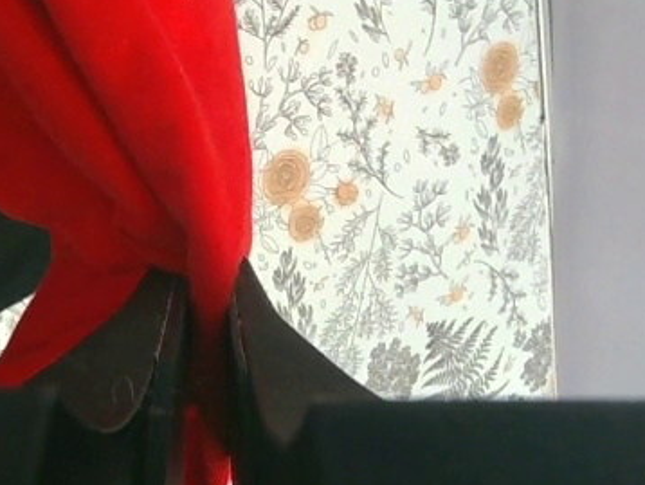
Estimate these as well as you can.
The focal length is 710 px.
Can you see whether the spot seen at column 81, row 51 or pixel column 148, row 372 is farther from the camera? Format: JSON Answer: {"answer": "spot seen at column 81, row 51"}
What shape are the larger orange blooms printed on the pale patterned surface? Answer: They are roughly round, with swirling rings inside.
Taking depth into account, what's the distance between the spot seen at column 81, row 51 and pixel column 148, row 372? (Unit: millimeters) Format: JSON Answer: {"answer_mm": 53}
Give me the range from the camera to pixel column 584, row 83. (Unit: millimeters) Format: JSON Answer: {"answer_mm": 589}
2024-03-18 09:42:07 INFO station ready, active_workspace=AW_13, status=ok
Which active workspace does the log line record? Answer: The log line records the active workspace as AW_13.
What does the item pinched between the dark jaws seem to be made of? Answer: It seems to be made of a soft fabric, perhaps with a velvety finish.
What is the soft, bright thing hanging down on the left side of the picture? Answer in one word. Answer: Cloth
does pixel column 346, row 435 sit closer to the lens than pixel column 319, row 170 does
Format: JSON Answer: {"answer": true}
